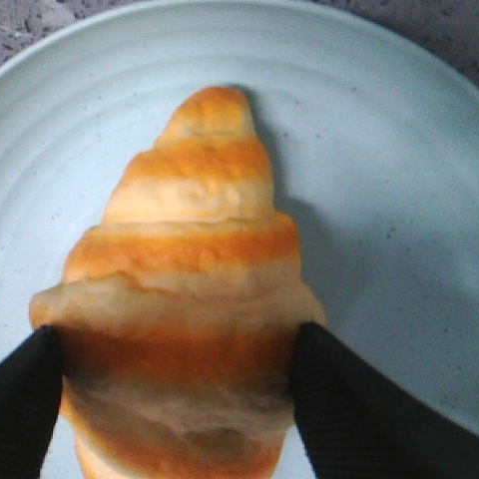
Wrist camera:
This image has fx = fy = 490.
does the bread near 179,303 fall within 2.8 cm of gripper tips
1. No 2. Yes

2

